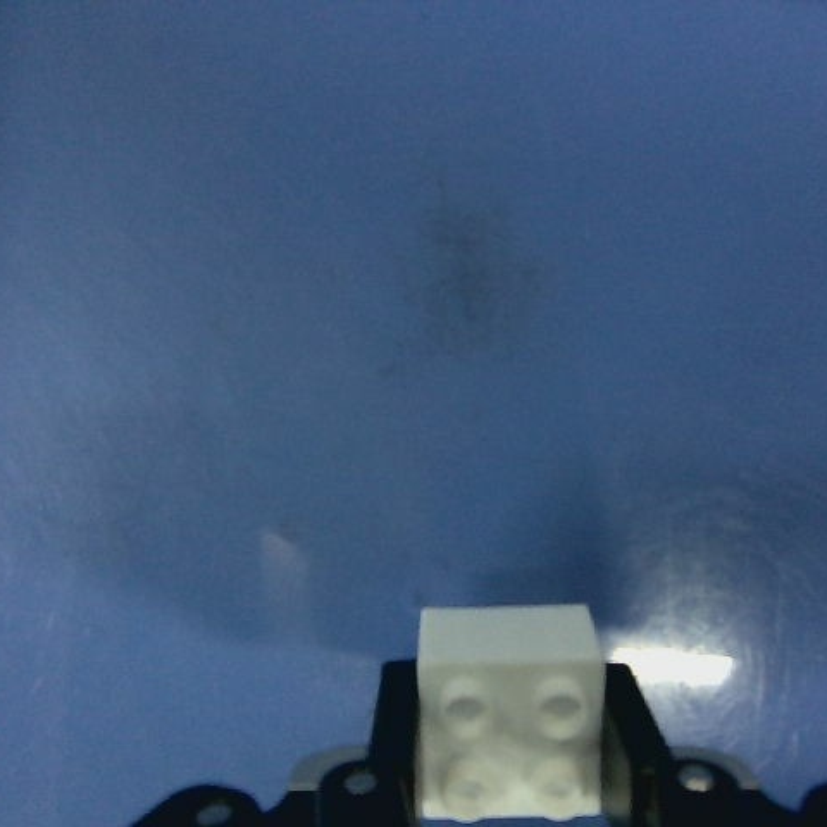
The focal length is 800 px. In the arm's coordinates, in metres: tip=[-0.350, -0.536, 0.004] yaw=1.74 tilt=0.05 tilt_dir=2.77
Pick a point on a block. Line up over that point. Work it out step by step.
Block: pixel (510, 676)
Spot straight below the gripper: (514, 703)
Gap right in the picture: about -0.002 m
Gap up in the picture: about 0.016 m
Picture right, in the arm's axes = (cos(yaw), sin(yaw)) = (cos(1.74), sin(1.74)) = (-0.168, 0.986)
Picture up, in the arm's axes = (-sin(yaw), cos(yaw)) = (-0.986, -0.168)
Move = gap right * picture right + gap up * picture up = -0.002 * (-0.168, 0.986) + 0.016 * (-0.986, -0.168) = (-0.015, -0.005) m
Target = tip + move = (-0.350, -0.536) + (-0.015, -0.005) = (-0.365, -0.541) m
Distance to move = sqrt((-0.015)^2 + (-0.005)^2) = 0.016 m
Lined up to begin with (within 0.02 m)? 0.016 < 0.02, so yes
